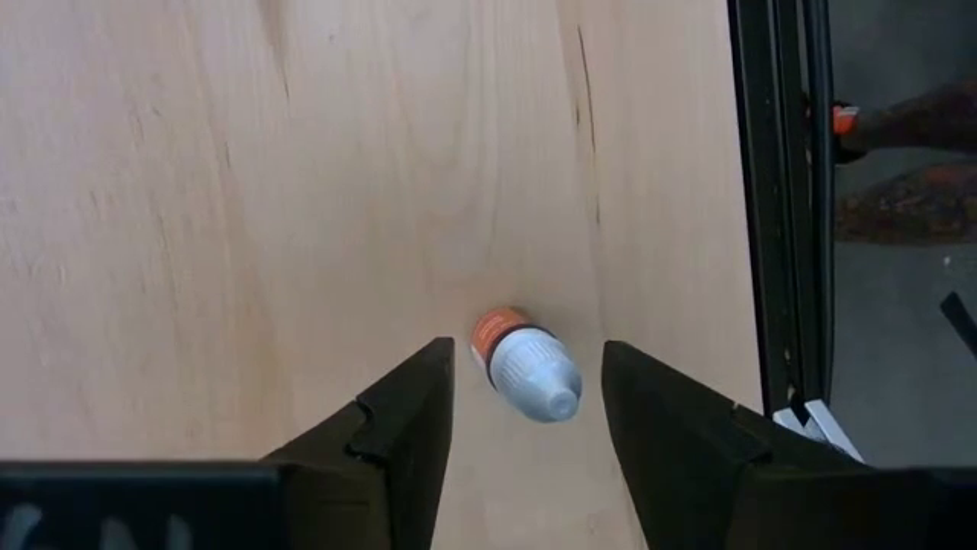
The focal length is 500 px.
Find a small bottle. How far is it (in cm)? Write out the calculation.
Position in the image: (524, 359)
Endpoints: (500, 393), (555, 338)
Size in the image = sqrt((555 - 500)**2 + (393 - 338)**2) = 78 px
Physical size ~ 1.7 cm
Distance from the camera = focal length * physical size / size in the image = 500 * 1.7 / 78 = 10.9 cm
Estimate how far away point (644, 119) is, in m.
0.15
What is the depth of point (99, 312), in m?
0.12
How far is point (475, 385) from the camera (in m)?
0.15
